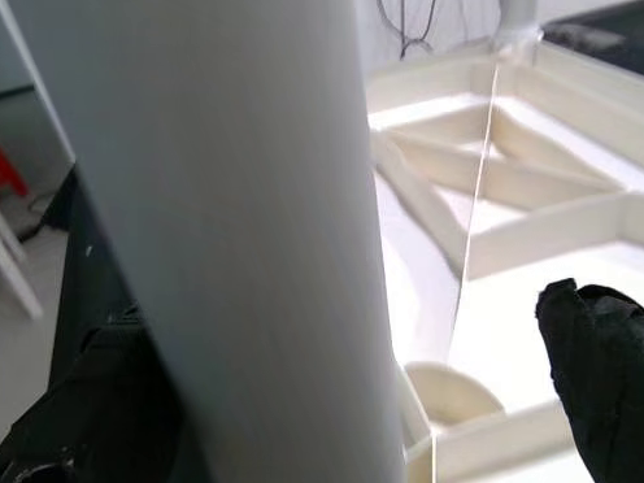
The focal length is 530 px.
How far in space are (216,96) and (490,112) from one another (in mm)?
412

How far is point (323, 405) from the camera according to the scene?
0.071 m

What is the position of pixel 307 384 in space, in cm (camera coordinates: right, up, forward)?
(-0.2, -1.9, 6.8)

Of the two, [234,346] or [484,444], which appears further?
[484,444]

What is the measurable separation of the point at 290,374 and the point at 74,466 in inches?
1.04

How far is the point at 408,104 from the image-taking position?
1.632 feet

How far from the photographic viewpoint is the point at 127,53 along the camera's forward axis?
2.30 inches

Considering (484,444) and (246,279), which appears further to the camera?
(484,444)

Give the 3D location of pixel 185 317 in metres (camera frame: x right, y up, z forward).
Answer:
(-0.017, -0.009, 0.064)

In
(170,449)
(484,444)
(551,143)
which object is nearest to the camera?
(170,449)

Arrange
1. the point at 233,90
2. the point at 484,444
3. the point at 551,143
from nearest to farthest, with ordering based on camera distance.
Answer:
the point at 233,90
the point at 484,444
the point at 551,143

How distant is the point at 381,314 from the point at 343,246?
14 millimetres

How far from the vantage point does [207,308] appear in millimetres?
63

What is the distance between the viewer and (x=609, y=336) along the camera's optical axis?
0.075 metres

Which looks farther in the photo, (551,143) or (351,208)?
(551,143)

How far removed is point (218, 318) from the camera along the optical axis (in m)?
0.063

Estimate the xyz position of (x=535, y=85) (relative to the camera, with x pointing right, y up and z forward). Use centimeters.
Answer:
(18.5, 13.5, 45.3)

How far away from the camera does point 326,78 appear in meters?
0.059

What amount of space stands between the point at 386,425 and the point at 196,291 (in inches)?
1.54

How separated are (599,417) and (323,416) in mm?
42

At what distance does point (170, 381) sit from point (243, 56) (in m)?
0.046

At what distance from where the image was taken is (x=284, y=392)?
6.8cm

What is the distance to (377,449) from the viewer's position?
81mm
